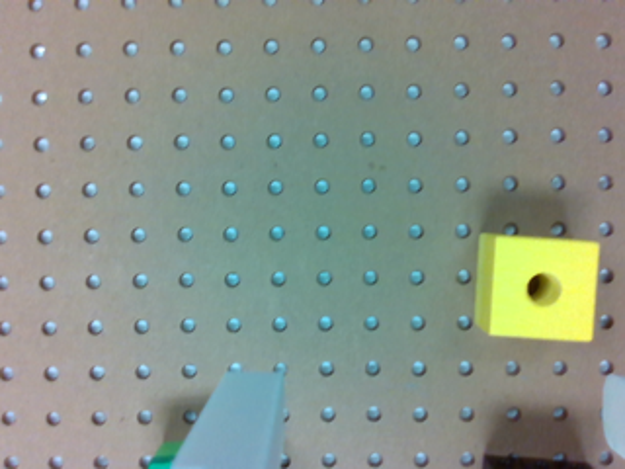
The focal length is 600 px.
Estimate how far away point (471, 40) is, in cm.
32.1
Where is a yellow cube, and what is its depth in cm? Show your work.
Location: (538, 282)
Opposite edges: (532, 336), (540, 238)
Span in pixels = √((540 − 532)² + (336 − 238)²) = 98 px
Actual span ≈ 4.8 cm
Depth = focal length × actual span / span in pixels = 600 × 4.8 / 98 = 29.4 cm
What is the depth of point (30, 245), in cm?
32.9
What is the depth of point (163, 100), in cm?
32.5
